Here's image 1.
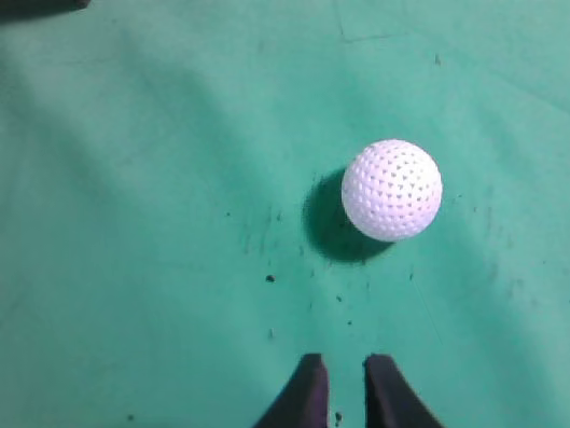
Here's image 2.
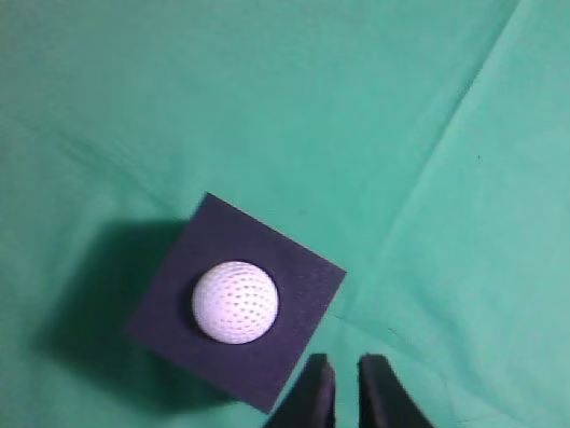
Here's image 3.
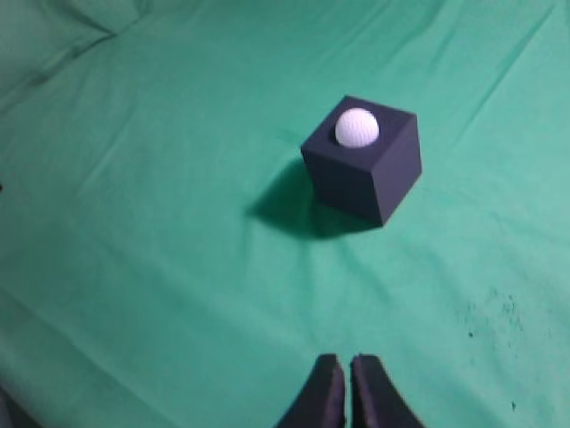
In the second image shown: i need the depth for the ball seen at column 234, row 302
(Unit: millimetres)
Somewhere near 253mm.
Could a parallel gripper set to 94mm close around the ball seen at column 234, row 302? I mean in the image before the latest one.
yes
